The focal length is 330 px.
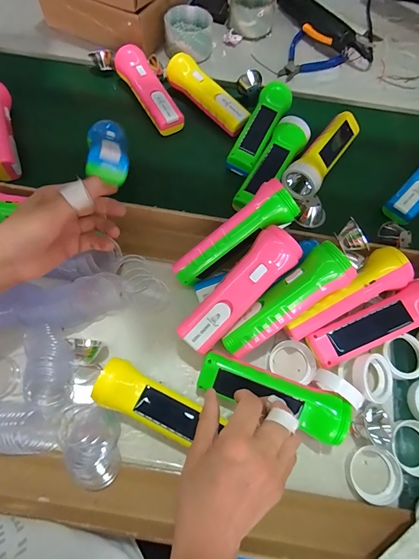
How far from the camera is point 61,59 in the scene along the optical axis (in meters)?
0.59

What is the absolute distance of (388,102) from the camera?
0.59 metres

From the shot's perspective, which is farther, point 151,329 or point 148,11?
point 148,11

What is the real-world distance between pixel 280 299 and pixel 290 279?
2.5 centimetres

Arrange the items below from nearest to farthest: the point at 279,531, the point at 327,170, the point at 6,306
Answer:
the point at 279,531 → the point at 6,306 → the point at 327,170

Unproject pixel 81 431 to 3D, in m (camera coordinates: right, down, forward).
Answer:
(-0.134, 0.159, 0.345)

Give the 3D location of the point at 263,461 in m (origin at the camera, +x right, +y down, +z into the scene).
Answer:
(0.042, 0.140, 0.254)

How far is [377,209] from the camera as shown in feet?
1.65

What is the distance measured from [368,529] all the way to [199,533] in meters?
0.21

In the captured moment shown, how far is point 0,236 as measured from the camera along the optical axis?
0.29m

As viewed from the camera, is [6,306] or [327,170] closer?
[6,306]

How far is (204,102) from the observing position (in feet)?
1.75

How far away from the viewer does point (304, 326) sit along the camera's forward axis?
1.218 feet

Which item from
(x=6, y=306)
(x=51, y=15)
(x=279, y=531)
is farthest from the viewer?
(x=51, y=15)

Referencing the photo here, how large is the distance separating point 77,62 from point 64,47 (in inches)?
1.35

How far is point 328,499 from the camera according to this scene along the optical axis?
0.35 meters

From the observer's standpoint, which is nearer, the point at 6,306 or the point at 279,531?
the point at 279,531

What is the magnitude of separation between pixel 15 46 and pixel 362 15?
2.250 feet

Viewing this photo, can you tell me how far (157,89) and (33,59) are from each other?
0.845ft

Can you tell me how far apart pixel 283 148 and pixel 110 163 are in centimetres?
26.0

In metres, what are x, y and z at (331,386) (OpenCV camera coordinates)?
(0.129, 0.113, 0.346)

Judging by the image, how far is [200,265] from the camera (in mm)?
382

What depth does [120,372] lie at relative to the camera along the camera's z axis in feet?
1.12
